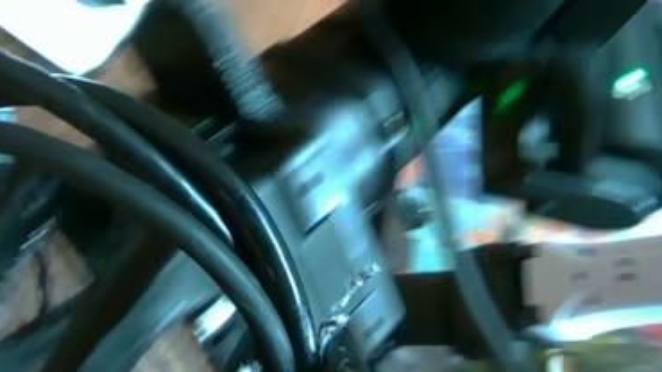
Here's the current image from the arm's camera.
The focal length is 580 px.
How far away does the surface at <439, 67> sit from the point where this was shot? Use mm. Number only. -> 177
How much farther from the viewer is the surface at <600, 59> than the surface at <224, 74>? Use mm. Number only. -> 56
Which of these is closer to the viewer: the surface at <648, 25> or the surface at <262, 58>? -> surface at <262, 58>
Let me check the distance from the surface at <600, 59> to the surface at <573, 4>. Use mm. Number only. -> 38
What's the distance to the surface at <612, 156> from the camera position? Use mm. Number only. -> 193
How distant is the surface at <439, 67> from the surface at <262, 58>? Use mm. Number only. -> 54
dist the surface at <612, 156> to the surface at <224, 74>? Use mm. Number only. -> 133
